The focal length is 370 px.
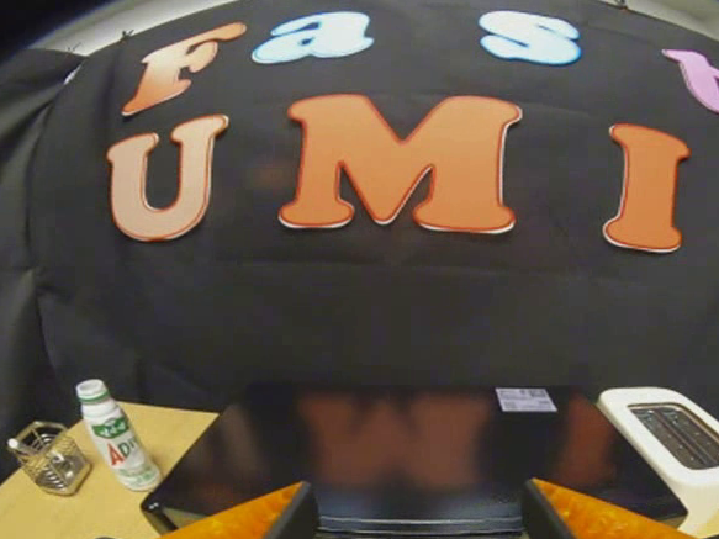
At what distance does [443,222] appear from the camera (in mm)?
577

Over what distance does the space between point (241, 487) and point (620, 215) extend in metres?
0.69

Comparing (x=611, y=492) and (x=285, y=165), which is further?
(x=285, y=165)

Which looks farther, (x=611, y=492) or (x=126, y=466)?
(x=126, y=466)

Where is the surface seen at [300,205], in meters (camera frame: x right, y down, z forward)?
(-0.103, -0.114, 0.614)

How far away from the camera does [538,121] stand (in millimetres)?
507

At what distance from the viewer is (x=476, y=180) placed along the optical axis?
0.55 metres

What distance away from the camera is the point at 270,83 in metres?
0.58

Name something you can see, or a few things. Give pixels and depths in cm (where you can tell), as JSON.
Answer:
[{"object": "wire basket", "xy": [52, 459]}, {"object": "small white bottle", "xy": [115, 434], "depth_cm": 33.7}, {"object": "black toaster oven", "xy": [412, 442], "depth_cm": 28.6}, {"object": "white slot toaster", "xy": [688, 445]}]

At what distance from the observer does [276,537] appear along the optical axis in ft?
0.29

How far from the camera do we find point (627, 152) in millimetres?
467

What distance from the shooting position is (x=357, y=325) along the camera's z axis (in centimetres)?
62.6

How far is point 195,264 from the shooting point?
0.67 metres

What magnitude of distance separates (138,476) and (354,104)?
0.69 m

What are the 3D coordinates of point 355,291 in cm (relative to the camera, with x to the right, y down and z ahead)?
(-0.5, 4.0, 61.8)

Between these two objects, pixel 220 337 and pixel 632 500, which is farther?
pixel 220 337

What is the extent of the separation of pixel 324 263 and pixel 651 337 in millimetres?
665

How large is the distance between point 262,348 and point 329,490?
1.562 feet
